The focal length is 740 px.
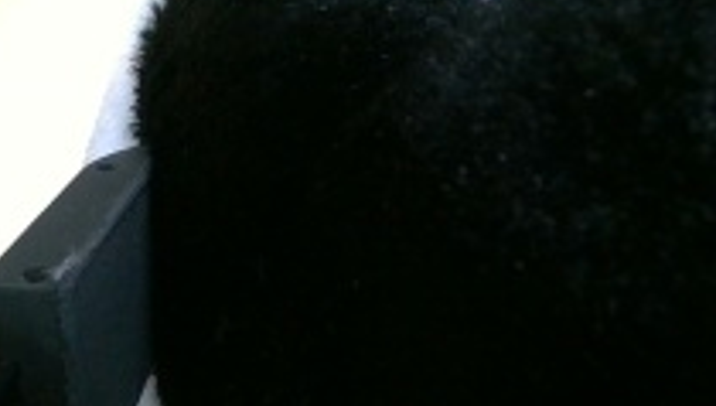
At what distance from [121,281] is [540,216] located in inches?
2.03

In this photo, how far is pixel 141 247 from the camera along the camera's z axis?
9.4 centimetres

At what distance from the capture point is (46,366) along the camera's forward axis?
7.3 cm

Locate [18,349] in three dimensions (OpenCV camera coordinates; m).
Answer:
(-0.033, 0.014, 0.072)

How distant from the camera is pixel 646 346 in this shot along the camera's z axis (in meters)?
0.054

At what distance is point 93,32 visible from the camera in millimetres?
238

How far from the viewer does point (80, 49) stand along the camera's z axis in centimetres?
23.5

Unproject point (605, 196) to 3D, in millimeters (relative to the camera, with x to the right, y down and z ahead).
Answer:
(18, -1, 55)

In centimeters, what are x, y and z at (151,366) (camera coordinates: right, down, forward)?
(-2.7, 2.2, 10.0)

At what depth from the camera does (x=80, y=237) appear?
0.261ft

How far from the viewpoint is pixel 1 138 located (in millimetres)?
222

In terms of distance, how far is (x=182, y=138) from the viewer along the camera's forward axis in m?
0.093

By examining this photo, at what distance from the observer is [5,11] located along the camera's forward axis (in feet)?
0.788
